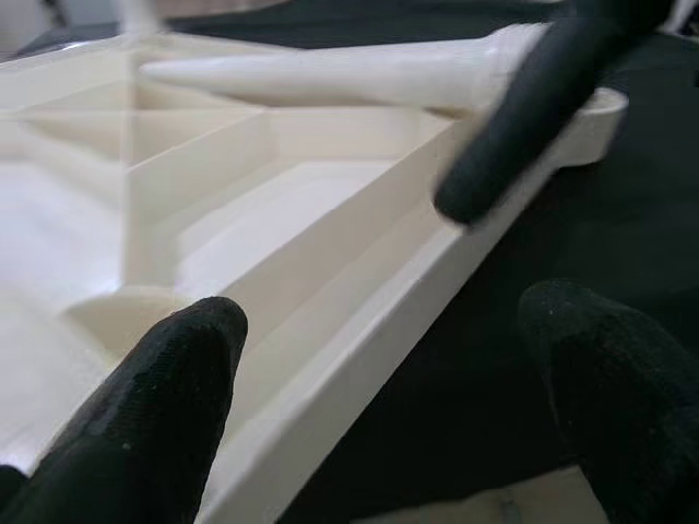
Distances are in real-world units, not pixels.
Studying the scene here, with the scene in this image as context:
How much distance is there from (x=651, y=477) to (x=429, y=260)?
0.109 meters

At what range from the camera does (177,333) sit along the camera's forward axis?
0.077 meters

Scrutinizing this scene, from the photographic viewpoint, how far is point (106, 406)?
62 mm

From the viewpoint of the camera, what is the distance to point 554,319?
0.281 feet

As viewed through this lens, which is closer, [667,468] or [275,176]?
[667,468]

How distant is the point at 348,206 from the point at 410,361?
0.069 metres

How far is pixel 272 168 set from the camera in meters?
0.252

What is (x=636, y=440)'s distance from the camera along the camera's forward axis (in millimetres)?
65

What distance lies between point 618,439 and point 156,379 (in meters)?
0.072

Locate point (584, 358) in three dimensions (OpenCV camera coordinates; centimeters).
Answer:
(4.0, 1.7, 7.6)

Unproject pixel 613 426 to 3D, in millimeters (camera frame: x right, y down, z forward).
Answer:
(41, 26, 70)

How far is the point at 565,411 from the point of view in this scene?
8.2 centimetres

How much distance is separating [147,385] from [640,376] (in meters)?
0.073

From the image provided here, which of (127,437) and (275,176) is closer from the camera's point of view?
(127,437)

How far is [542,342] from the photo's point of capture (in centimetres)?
8.8

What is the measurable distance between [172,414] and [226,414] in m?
0.023

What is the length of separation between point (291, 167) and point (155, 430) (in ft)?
0.670

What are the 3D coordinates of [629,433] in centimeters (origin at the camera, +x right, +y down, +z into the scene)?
(4.2, 2.6, 6.6)

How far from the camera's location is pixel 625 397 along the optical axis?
0.067 metres

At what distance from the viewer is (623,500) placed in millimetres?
66
